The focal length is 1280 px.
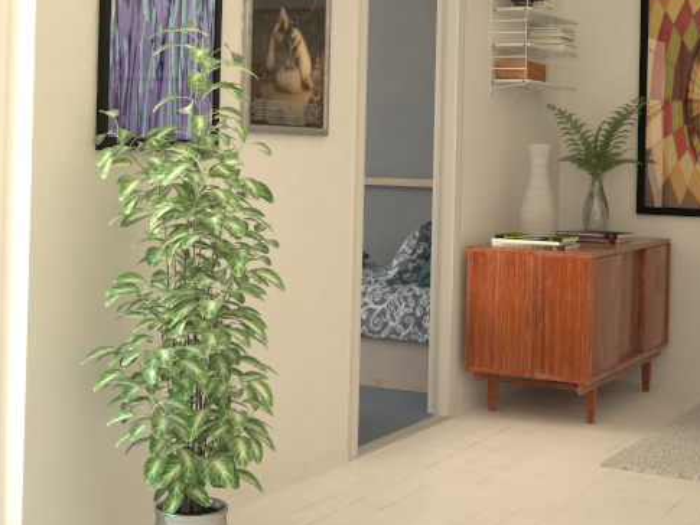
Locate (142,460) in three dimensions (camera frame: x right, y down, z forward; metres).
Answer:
(-0.58, 0.55, 3.61)

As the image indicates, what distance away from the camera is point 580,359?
5255 millimetres

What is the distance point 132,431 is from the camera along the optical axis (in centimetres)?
307

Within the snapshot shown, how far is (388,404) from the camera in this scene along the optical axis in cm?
574

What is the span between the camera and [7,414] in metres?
3.20

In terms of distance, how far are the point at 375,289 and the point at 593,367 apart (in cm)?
127

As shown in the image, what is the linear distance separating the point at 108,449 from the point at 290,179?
3.79 feet

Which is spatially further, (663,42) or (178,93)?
(663,42)

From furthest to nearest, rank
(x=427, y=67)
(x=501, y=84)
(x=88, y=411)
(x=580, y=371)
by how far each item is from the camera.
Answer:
(x=427, y=67), (x=501, y=84), (x=580, y=371), (x=88, y=411)

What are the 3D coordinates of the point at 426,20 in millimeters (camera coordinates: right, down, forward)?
(417, -1314, 6879)

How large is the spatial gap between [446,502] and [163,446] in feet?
4.43

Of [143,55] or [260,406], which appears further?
[143,55]

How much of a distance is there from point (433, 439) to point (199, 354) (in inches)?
89.0

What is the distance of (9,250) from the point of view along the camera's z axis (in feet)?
10.4

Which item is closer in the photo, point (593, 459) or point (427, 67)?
point (593, 459)

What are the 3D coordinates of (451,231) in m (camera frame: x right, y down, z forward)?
(0.43, -0.13, 5.41)

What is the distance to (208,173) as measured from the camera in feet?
9.99

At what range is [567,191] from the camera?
657 centimetres

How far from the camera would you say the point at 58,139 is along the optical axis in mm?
3205

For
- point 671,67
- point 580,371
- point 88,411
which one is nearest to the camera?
point 88,411

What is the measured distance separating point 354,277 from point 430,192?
238 cm

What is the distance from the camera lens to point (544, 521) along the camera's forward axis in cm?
401

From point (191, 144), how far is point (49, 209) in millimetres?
388
